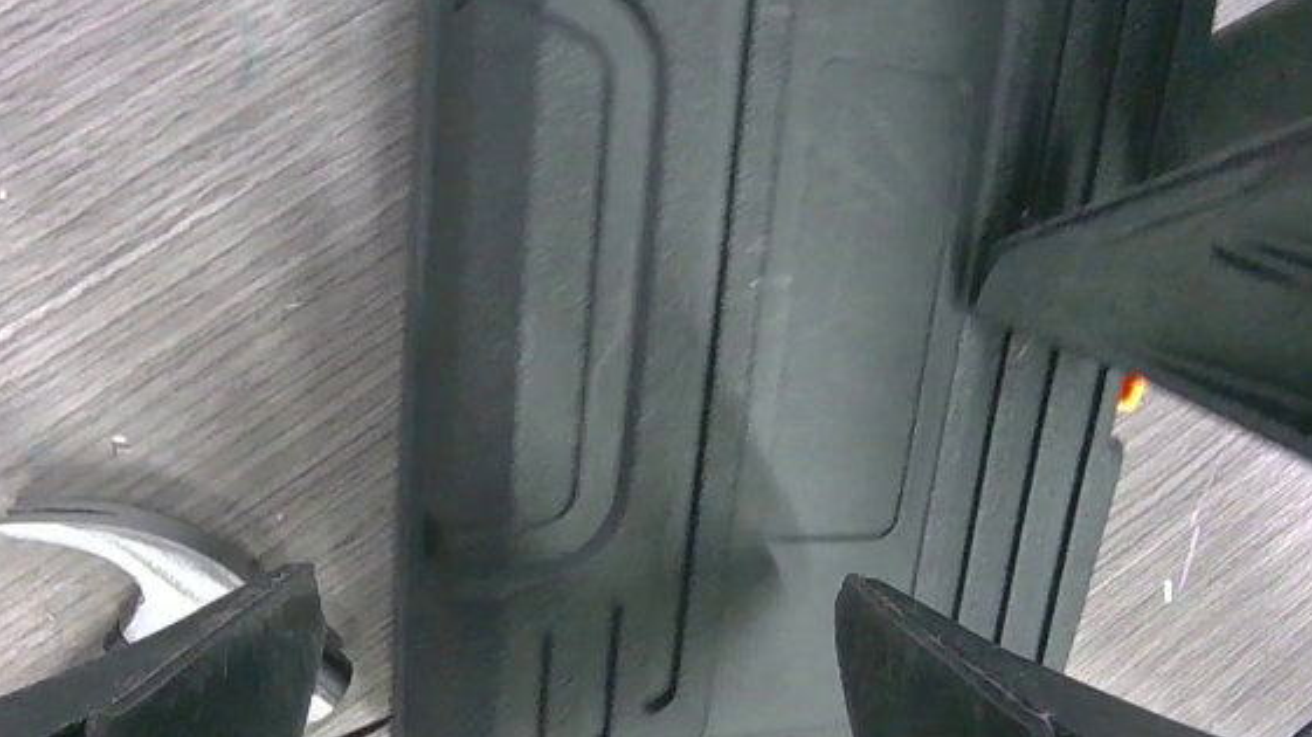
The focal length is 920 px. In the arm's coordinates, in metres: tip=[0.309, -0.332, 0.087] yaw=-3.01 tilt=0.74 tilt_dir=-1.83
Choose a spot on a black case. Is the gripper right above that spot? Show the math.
Black case: at (721, 164)
Where the gripper would land: (571, 583)
Gap right in the image ≈ 0.023 m
Gap up in the image ≈ 0.067 m
Image right, in the arm's axes = (cos(yaw), sin(yaw)) = (cos(-3.01), sin(-3.01)) = (-0.991, -0.131)
Image up, in the arm's axes = (-sin(yaw), cos(yaw)) = (0.131, -0.991)
Move = gap right · image right + gap up · image up = 0.023 · (-0.991, -0.131) + 0.067 · (0.131, -0.991) = (-0.014, -0.069) m
Goal = tip + move = (0.309, -0.332) + (-0.014, -0.069) = (0.295, -0.401) m
Length of the move = √((-0.014)² + (-0.069)²) = 0.070 m
Lined up (within 0.02 m)? 0.070 ≥ 0.02, so no
